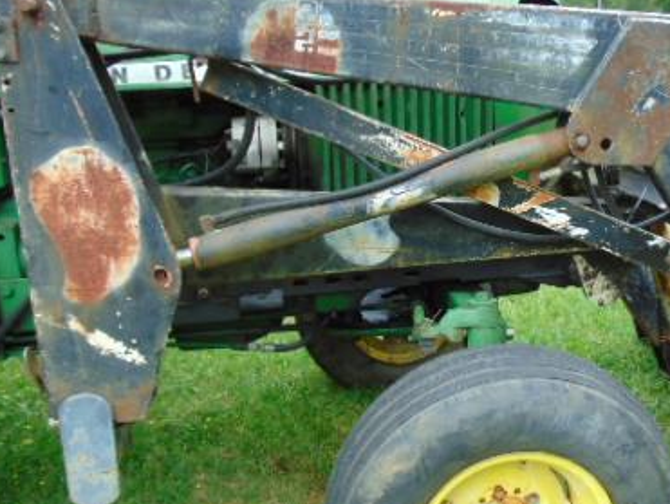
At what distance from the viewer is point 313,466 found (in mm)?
3313

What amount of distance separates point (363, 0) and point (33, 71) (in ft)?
2.27

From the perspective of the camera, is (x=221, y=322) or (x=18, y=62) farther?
(x=221, y=322)

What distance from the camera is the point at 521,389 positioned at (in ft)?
6.61

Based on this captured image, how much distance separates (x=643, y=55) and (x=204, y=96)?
1.31 meters

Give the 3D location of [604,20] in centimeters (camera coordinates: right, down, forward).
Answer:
(58, -50, 197)

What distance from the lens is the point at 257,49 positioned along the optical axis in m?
2.02

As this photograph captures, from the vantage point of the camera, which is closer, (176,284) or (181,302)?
(176,284)

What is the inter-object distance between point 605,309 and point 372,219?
2.74 metres

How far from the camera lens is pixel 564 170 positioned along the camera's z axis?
2141 mm

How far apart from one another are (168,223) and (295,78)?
61cm

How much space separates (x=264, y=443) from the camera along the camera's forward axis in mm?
3497

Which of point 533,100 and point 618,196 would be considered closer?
point 533,100

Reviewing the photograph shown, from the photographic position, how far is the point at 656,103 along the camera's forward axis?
201 centimetres

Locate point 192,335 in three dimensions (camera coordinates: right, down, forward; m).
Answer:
(-0.42, 0.24, 2.83)

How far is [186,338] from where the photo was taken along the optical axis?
112 inches

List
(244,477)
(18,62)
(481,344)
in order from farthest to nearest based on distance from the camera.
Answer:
(244,477), (481,344), (18,62)

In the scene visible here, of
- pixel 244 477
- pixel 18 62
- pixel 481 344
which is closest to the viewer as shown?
pixel 18 62

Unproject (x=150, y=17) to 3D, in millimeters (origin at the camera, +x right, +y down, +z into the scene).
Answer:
(-383, -491, 2011)

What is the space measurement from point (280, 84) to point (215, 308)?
803 millimetres

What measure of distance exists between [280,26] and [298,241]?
47cm

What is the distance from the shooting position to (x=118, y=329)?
2.10m

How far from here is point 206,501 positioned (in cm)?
313
